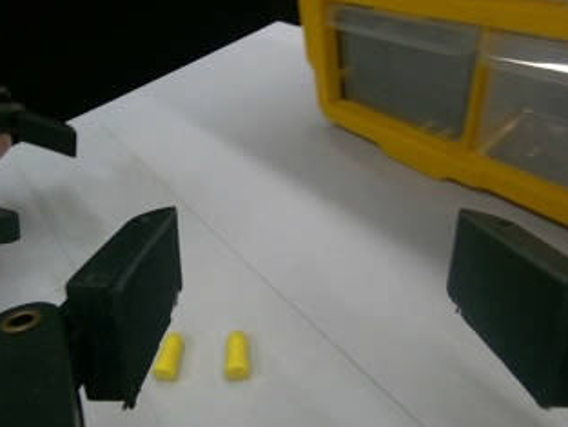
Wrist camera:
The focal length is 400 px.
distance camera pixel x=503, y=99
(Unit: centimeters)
Relative to the camera, pixel x=503, y=99 sits at a depth of 22.7cm.
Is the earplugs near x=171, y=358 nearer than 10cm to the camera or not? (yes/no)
no
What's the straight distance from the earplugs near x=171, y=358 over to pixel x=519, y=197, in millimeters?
As the crow flies, the earplugs near x=171, y=358 to pixel x=519, y=197 is 226mm.
